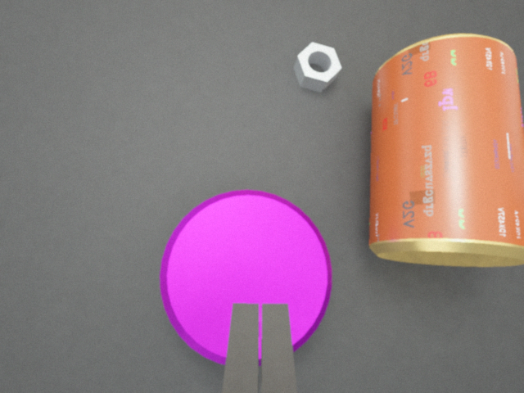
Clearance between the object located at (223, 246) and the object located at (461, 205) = 0.9 in
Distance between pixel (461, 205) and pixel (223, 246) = 4.2 in
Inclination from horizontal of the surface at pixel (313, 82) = 89 degrees
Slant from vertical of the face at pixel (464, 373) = 90 degrees
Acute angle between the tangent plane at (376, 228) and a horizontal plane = 88 degrees
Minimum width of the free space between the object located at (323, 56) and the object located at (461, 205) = 1.0 in
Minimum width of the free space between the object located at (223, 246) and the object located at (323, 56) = 3.4 in
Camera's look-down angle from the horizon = 75 degrees
